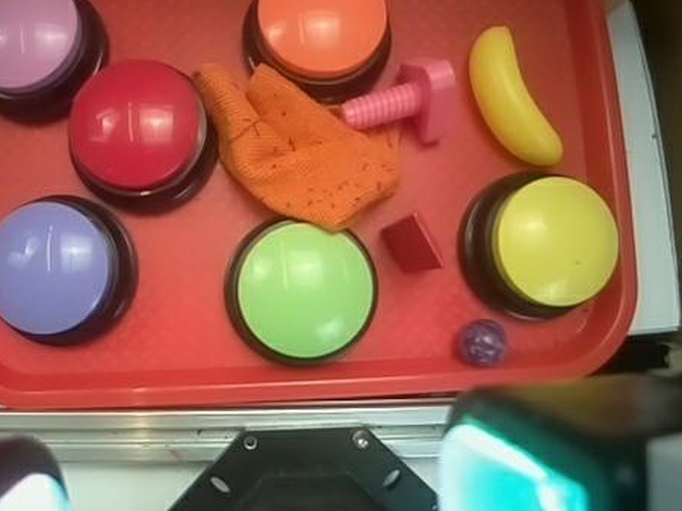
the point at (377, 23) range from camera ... 11 in.
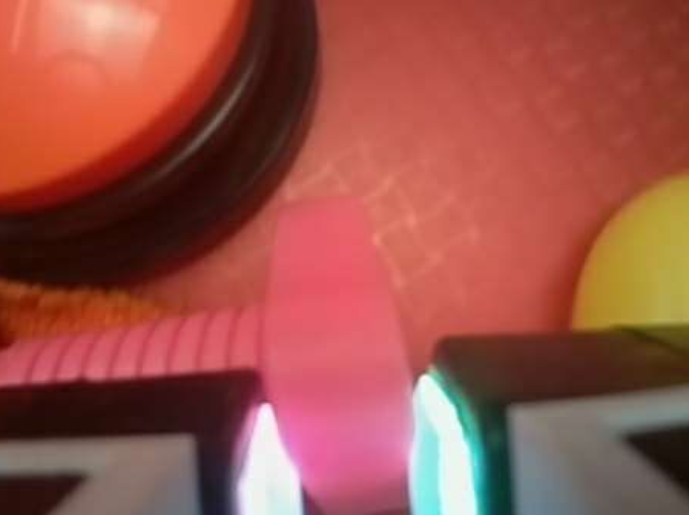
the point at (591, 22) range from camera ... 4 in.
